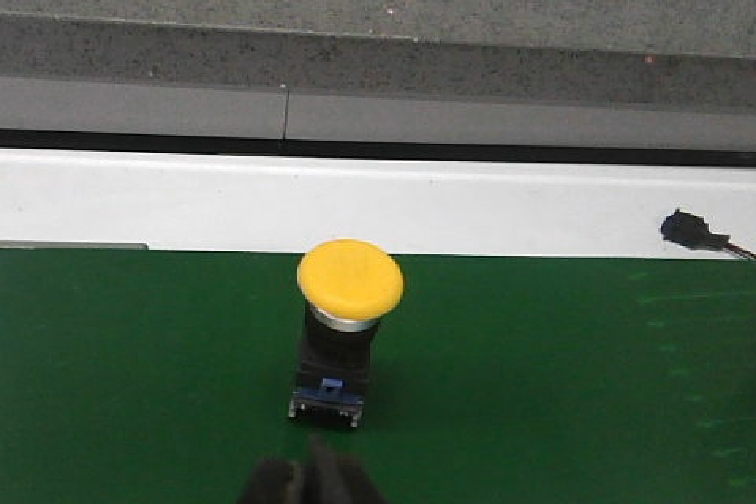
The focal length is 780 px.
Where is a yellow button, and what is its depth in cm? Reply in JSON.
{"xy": [350, 278], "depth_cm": 28.2}
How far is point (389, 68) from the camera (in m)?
0.50
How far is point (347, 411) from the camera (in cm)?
31.6
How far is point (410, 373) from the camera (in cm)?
35.0
